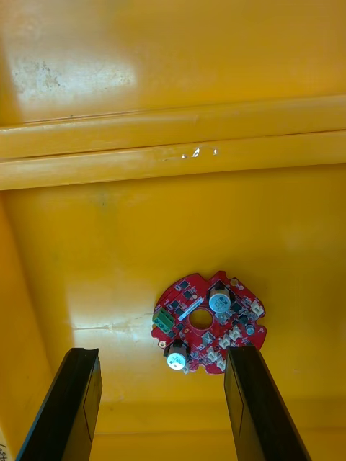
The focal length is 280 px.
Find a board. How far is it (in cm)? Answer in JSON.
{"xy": [208, 321], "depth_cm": 23.7}
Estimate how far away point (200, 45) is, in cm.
17.8
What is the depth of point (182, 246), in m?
0.221
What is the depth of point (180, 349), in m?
0.232
